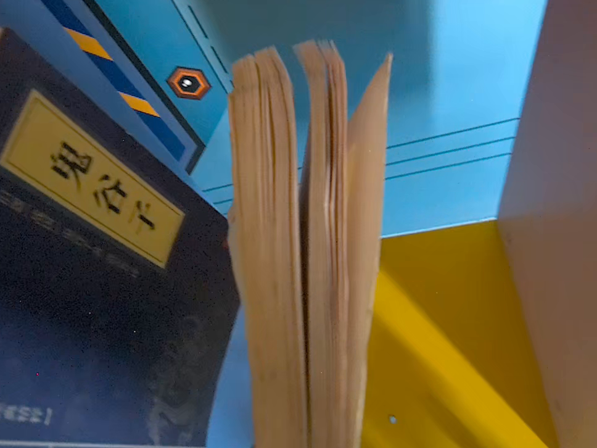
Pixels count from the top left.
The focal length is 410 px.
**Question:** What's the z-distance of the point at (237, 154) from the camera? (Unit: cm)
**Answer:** Approx. 7.2cm

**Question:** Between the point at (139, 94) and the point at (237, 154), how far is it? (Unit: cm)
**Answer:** Approx. 44.1cm

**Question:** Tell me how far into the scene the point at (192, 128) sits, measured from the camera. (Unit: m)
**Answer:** Approx. 0.513m

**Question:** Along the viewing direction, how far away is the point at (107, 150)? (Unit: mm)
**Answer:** Approx. 180mm

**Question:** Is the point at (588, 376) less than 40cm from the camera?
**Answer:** Yes

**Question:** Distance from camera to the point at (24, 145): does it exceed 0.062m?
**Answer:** Yes

